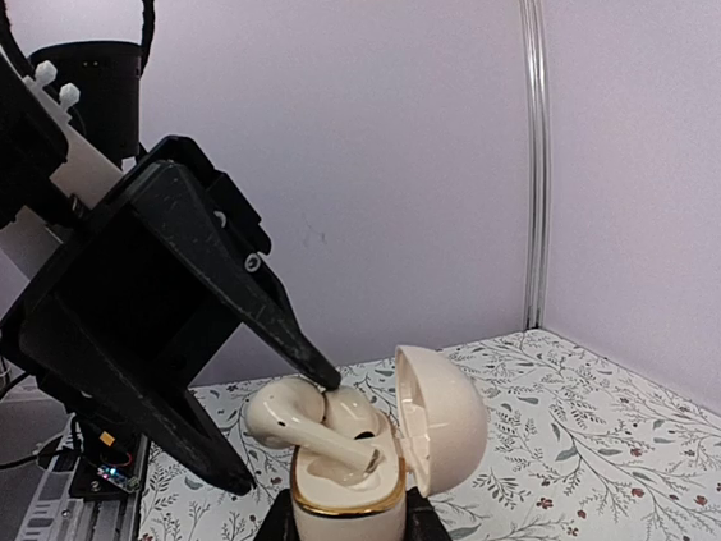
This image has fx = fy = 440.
Operator: What's the range from the camera to point (486, 33)? [millimetres]
Robot: About 735 mm.
Operator: is the camera less than 1000 mm away from point (377, 276)
Robot: Yes.
Operator: What's the depth to point (572, 276)? [millimetres]
Robot: Close to 767 mm.
Operator: Estimate the camera's range to point (651, 448). [millimetres]
Robot: 406 mm from the camera.
Operator: What's the camera depth reading for point (295, 216)? [millimetres]
Robot: Point (295, 216) sits about 688 mm away.
Operator: I'd like the distance from the camera to point (239, 182). [millimetres]
Robot: I'd estimate 648 mm.
Operator: Where along the depth axis is point (446, 101), counting from the camera? [millimetres]
Robot: Around 735 mm.
Operator: How far off is point (239, 182) from point (295, 216)? [millimetres]
Robot: Straight line: 106 mm.
